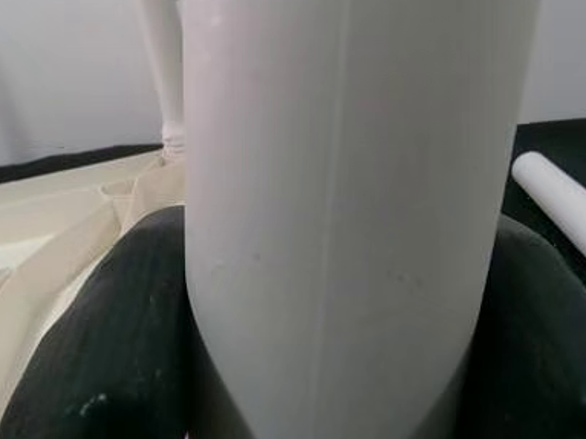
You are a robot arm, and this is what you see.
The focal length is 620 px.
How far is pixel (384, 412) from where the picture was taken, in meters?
0.065 m
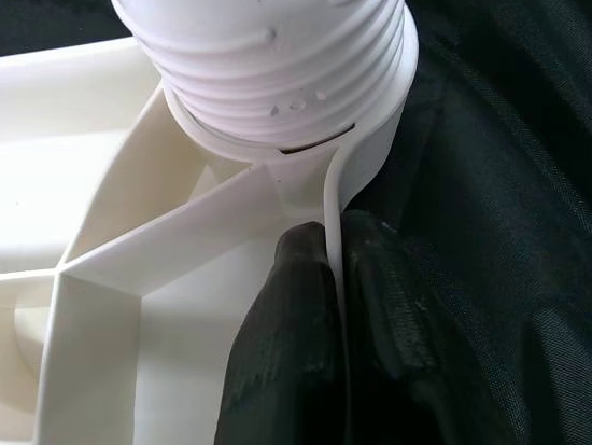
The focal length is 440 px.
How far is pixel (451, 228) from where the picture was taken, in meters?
0.116 m
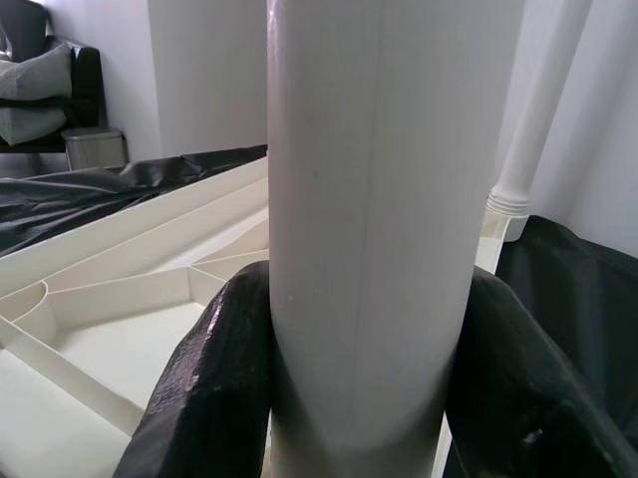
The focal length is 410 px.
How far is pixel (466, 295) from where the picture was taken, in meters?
0.064 m
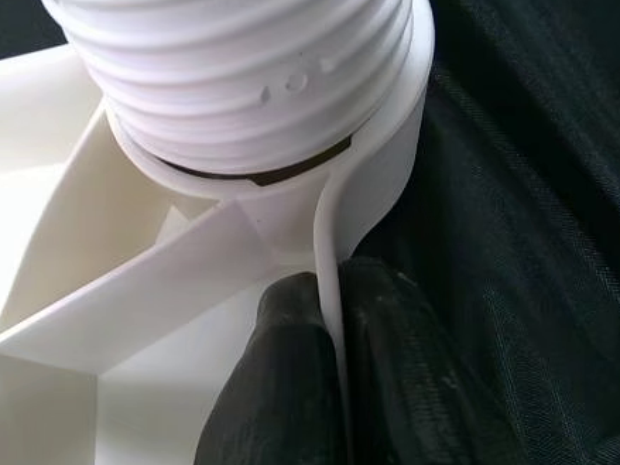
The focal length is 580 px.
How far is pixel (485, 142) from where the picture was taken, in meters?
0.124 m
